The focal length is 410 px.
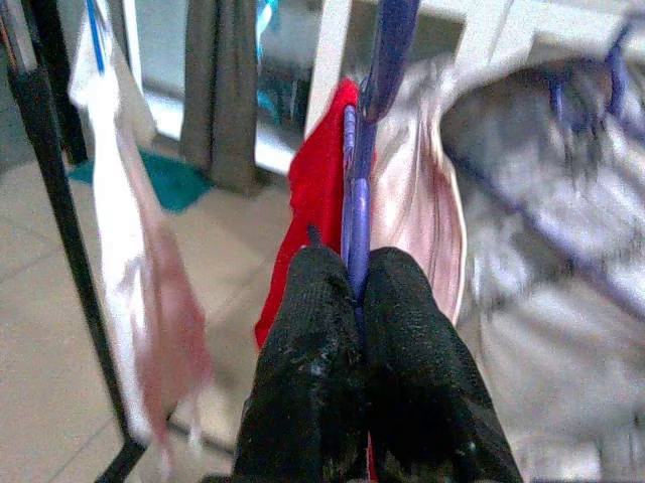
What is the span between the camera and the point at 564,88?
0.755 feet

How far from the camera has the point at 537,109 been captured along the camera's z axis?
242 mm

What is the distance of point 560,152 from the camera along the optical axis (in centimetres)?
23.7

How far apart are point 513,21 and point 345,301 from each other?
0.813 m

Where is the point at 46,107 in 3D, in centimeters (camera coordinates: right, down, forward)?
(-29.0, -13.5, 43.4)

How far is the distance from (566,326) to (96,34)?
428 millimetres

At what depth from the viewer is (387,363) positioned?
63mm

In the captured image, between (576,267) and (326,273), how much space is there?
20.6 cm

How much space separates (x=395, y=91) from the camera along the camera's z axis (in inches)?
2.89

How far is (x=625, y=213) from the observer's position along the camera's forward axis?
8.17 inches

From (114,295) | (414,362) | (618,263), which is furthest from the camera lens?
(114,295)

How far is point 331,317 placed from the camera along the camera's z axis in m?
0.067

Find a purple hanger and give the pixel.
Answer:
(361, 151)

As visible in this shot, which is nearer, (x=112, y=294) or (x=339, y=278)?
(x=339, y=278)

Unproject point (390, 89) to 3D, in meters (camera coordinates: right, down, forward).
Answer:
(0.012, -0.026, 0.073)

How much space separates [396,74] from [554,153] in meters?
0.212

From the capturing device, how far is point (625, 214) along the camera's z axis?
20.7 centimetres

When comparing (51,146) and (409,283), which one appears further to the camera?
(51,146)
